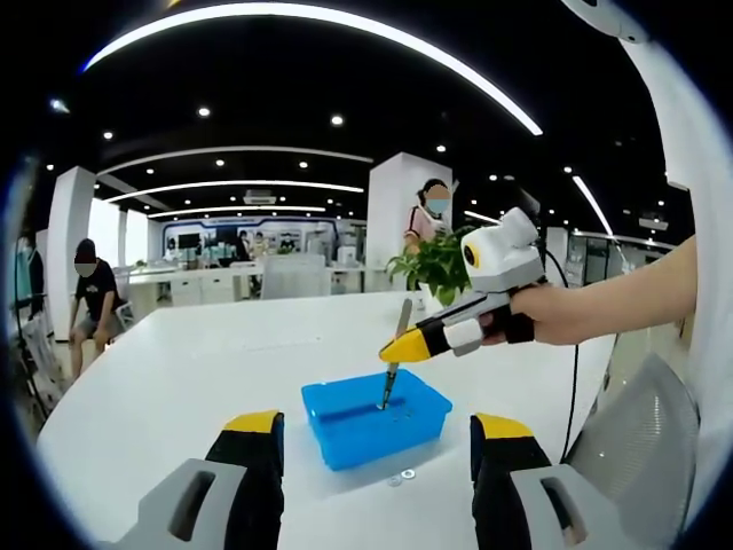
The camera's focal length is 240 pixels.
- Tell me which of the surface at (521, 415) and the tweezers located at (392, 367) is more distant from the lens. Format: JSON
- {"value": "surface at (521, 415)"}
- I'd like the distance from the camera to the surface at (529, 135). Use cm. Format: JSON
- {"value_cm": 214.4}
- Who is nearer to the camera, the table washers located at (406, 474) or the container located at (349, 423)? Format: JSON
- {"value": "table washers"}
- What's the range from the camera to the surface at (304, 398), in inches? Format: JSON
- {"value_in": 11.1}
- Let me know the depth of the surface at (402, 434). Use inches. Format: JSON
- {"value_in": 9.7}
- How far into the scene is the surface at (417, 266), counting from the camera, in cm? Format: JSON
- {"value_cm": 81.3}
